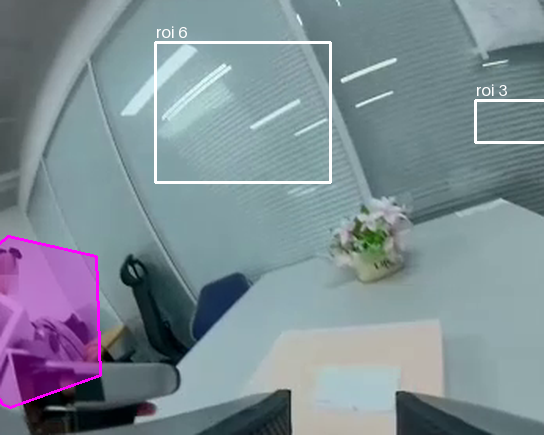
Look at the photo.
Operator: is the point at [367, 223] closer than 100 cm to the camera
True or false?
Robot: true
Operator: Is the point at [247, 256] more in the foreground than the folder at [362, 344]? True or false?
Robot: false
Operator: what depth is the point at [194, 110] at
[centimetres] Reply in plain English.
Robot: It's about 104.3 cm away.
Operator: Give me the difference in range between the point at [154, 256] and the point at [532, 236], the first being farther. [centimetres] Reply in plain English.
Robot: My estimate is 107.0 cm.
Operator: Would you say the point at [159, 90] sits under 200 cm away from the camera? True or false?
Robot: true
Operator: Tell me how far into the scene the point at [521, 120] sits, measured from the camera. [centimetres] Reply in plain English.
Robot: Its depth is about 51.2 cm.
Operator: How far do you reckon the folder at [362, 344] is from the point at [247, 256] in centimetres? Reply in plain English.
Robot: They're about 88.8 cm apart.
